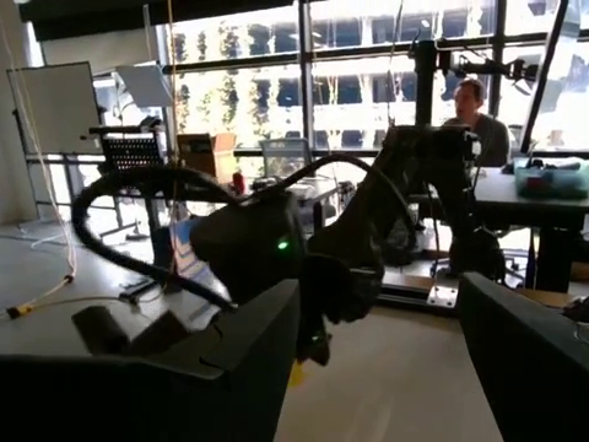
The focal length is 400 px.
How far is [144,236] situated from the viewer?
4.149 metres

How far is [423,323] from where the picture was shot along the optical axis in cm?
67.6

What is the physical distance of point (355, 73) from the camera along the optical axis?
3441 millimetres

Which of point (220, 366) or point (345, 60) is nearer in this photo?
point (220, 366)

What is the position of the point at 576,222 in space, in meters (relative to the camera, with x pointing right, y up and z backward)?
(0.652, -0.004, -0.858)

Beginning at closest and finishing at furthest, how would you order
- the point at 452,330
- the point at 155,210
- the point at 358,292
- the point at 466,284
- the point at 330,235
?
the point at 466,284 < the point at 358,292 < the point at 330,235 < the point at 452,330 < the point at 155,210

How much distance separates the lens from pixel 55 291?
3.092 metres

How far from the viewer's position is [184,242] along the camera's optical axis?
3.027 m

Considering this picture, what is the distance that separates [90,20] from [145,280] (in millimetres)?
2768

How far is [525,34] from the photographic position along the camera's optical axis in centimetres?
284.3

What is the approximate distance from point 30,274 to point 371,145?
3.060m

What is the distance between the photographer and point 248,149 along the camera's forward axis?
393.8 cm

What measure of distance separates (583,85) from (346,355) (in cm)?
334.1

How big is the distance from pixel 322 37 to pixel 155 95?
1.556 metres

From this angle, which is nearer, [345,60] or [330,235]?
[330,235]

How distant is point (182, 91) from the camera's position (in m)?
4.056

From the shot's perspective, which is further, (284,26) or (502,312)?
(284,26)

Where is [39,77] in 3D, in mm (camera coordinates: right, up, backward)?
(-2370, 1338, -3926)

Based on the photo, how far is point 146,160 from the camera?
98.92 inches

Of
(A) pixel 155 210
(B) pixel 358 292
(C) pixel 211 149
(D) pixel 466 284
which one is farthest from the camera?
(A) pixel 155 210

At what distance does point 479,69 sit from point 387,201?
0.944 meters

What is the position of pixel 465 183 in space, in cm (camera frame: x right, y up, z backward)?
(22.5, 4.9, -50.4)

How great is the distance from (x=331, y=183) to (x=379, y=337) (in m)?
1.959
